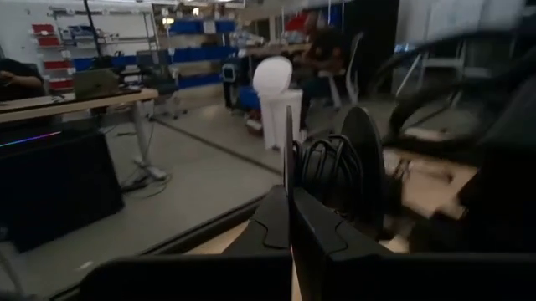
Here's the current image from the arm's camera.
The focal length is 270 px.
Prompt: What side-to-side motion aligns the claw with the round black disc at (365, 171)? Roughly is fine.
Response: Right by 4 centimeters

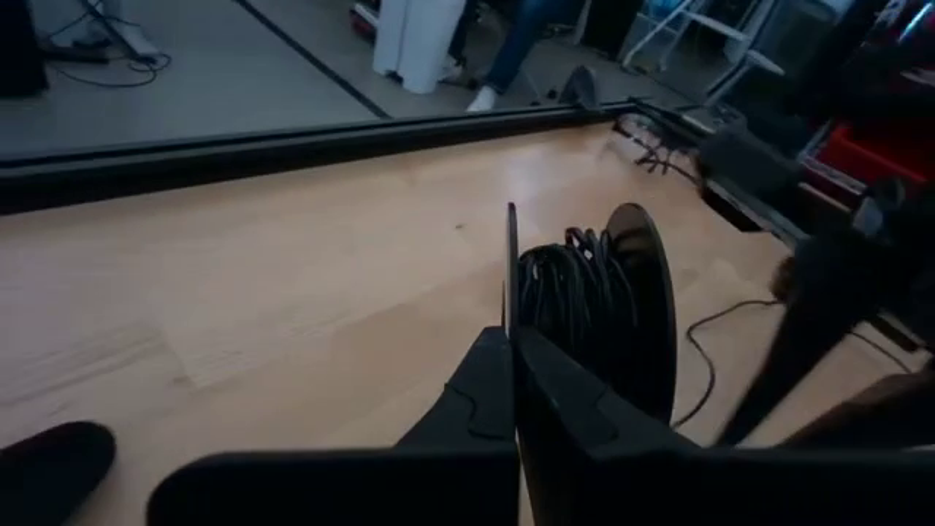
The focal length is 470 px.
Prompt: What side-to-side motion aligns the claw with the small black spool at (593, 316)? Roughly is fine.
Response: Right by 2 centimeters

